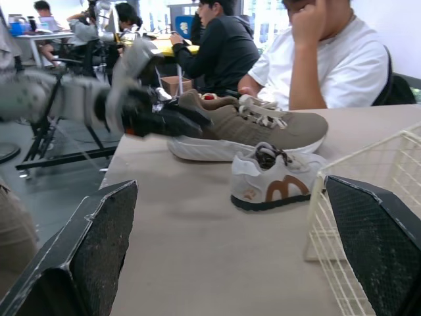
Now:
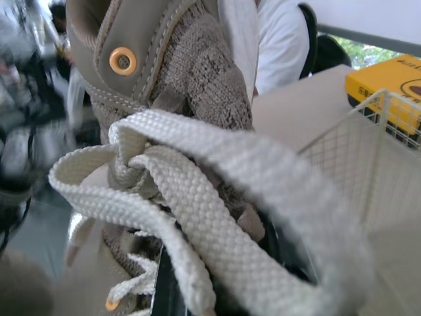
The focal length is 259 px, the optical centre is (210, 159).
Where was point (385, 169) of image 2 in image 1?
out of view
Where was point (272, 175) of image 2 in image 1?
out of view
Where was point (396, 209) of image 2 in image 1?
out of view
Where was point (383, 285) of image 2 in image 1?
out of view
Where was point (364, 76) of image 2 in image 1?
out of view
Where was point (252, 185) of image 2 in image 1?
out of view
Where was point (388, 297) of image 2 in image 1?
out of view
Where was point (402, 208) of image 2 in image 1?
out of view
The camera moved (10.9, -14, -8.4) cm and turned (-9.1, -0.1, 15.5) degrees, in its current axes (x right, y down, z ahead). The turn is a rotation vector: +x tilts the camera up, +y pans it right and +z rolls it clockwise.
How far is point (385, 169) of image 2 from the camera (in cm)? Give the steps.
In image 1: out of view, so can't triangulate
Depth ≈ 40.4 cm
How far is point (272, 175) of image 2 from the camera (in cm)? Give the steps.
In image 1: out of view, so can't triangulate
Depth ≈ 8.9 cm
